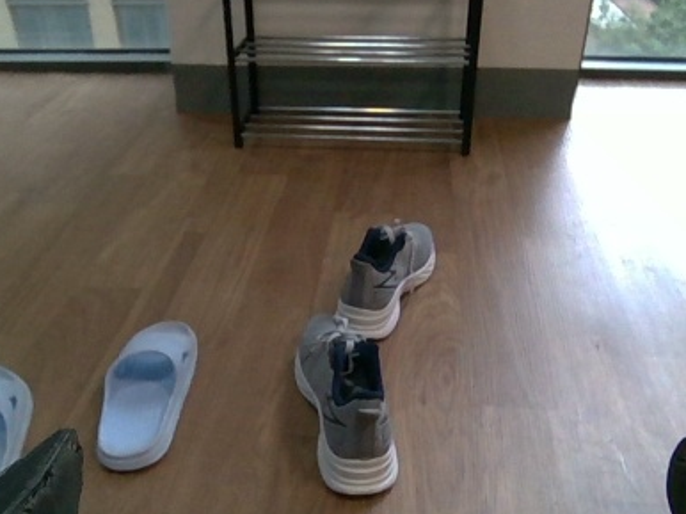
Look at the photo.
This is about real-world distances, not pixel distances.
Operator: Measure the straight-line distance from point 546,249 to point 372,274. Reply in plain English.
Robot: A string stretched from point 546,249 to point 372,274 would measure 0.383 meters.
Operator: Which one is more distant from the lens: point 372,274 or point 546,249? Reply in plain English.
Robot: Ranking point 372,274 and point 546,249 by depth, the farther comes out as point 546,249.
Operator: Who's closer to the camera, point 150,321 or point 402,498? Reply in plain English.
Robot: The nearer to the camera, of point 150,321 and point 402,498, is point 402,498.
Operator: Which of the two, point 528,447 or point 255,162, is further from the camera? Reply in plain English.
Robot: Of point 528,447 and point 255,162, the more remote from the camera is point 255,162.
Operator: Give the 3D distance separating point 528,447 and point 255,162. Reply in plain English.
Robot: Straight-line distance, point 528,447 to point 255,162: 0.912 meters.
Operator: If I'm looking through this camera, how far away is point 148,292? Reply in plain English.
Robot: Point 148,292 lies at roughly 1.050 meters from the camera.
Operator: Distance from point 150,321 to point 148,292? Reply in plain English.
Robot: Point 150,321 lies at a distance from point 148,292 of about 0.073 meters.
